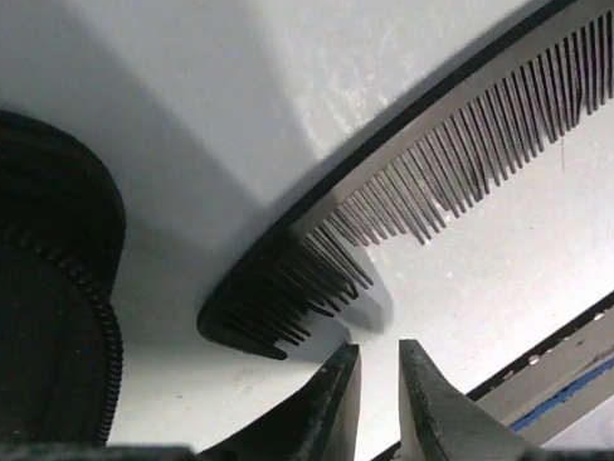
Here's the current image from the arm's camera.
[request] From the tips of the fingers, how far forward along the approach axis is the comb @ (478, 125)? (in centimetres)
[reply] 1.3 cm
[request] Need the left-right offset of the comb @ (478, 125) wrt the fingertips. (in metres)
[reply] right: 0.022 m
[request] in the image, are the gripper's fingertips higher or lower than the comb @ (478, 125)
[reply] lower
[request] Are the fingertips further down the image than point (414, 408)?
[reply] no
